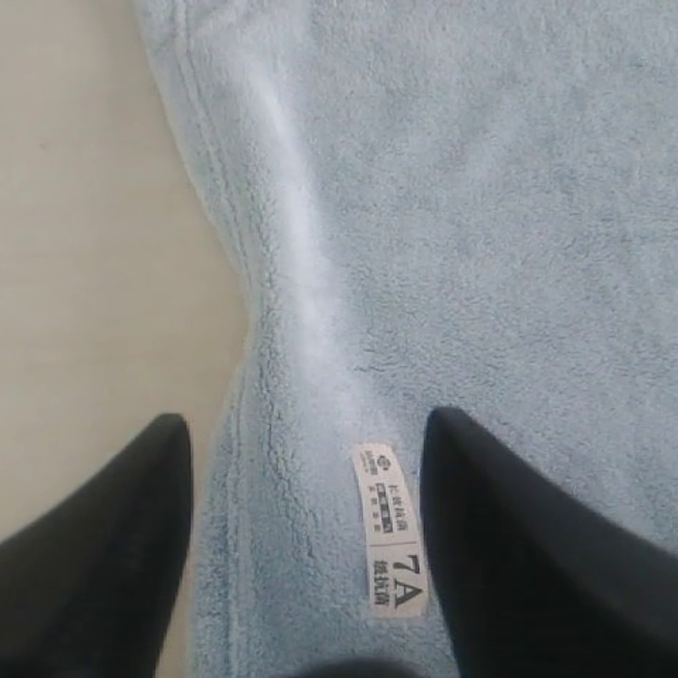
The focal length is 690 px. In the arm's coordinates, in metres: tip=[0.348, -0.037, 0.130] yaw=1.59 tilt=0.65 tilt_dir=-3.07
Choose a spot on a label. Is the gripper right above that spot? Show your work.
Label: at (401, 543)
Spot straight below the gripper: (327, 504)
Gap right in the picture ≈ 0.029 m
Gap up in the picture ≈ -0.014 m
Picture right, in the arm's axes = (cos(yaw), sin(yaw)) = (cos(1.59), sin(1.59)) = (-0.019, 1.000)
Picture up, in the arm's axes = (-sin(yaw), cos(yaw)) = (-1.000, -0.019)
Move = gap right × picture right + gap up × picture up = 0.029 × (-0.019, 1.000) + (-0.014) × (-1.000, -0.019) = (0.013, 0.029) m
New position = tip + move = (0.348, -0.037) + (0.013, 0.029) = (0.361, -0.008) m
Length of the move = √(0.013² + 0.029²) = 0.032 m
Lined up (within 0.02 m)? 0.032 ≥ 0.02, so no
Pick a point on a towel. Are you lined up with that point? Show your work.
Towel: at (483, 208)
Spot straight below the gripper: (327, 504)
Gap right in the picture ≈ 0.067 m
Gap up in the picture ≈ 0.122 m
Picture right, in the arm's axes = (cos(yaw), sin(yaw)) = (cos(1.59), sin(1.59)) = (-0.019, 1.000)
Picture up, in the arm's axes = (-sin(yaw), cos(yaw)) = (-1.000, -0.019)
Move = gap right × picture right + gap up × picture up = 0.067 × (-0.019, 1.000) + 0.122 × (-1.000, -0.019) = (-0.123, 0.065) m
New position = tip + move = (0.348, -0.037) + (-0.123, 0.065) = (0.225, 0.028) m
Length of the move = √((-0.123)² + 0.065²) = 0.139 m
Lined up (within 0.02 m)? 0.139 ≥ 0.02, so no
